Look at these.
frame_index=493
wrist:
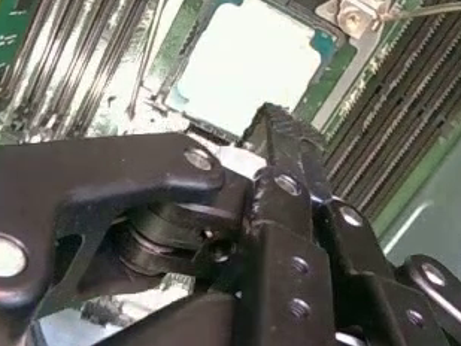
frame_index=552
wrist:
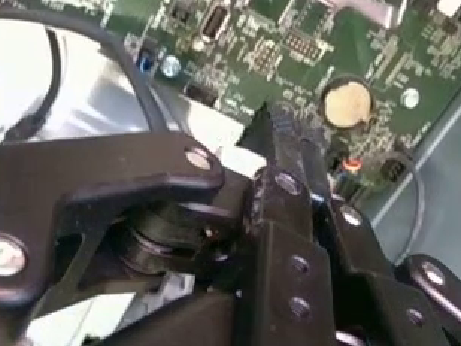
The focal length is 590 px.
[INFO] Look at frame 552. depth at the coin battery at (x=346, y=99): 242 mm
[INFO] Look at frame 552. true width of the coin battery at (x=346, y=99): 22 mm
